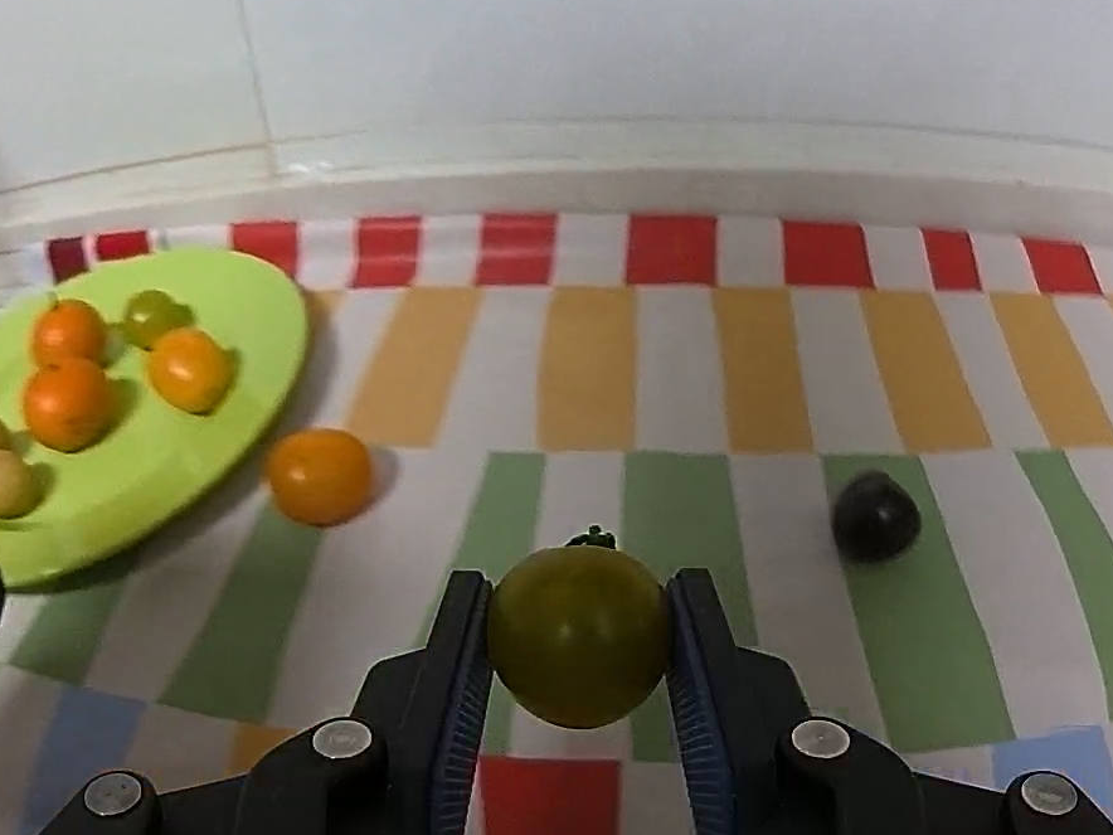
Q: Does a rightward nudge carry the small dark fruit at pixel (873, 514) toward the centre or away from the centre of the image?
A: Away from the centre
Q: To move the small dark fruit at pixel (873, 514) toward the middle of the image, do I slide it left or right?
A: Left
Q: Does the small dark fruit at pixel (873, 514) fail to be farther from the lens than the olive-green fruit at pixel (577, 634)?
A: No
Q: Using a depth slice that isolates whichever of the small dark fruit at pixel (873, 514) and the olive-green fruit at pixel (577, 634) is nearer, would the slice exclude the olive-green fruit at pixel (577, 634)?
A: No
